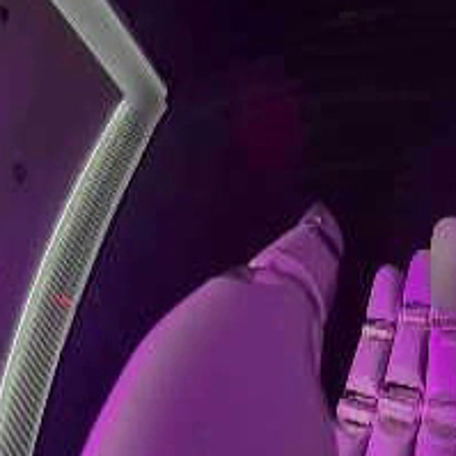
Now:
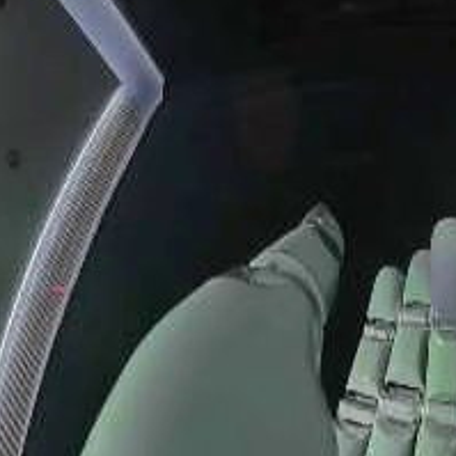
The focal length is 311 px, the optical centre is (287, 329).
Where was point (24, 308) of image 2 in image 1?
[31, 319]
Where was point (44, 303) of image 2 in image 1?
[51, 315]
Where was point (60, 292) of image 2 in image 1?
[67, 303]
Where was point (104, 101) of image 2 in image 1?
[107, 114]
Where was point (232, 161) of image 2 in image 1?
[236, 171]
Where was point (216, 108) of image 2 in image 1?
[219, 119]
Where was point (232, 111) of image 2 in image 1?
[235, 121]
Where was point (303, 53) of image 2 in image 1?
[304, 62]
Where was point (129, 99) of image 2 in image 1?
[132, 111]
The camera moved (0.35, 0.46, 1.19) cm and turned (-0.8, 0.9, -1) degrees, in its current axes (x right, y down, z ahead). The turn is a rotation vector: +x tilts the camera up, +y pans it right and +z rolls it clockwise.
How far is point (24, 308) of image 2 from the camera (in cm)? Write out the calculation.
In image 1: (31, 319)
Lens distortion: too large to triangulate
Depth by eye ≈ 101.1 cm
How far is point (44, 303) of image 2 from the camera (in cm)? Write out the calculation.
In image 1: (51, 315)
Lens distortion: too large to triangulate
Depth by eye ≈ 107.4 cm
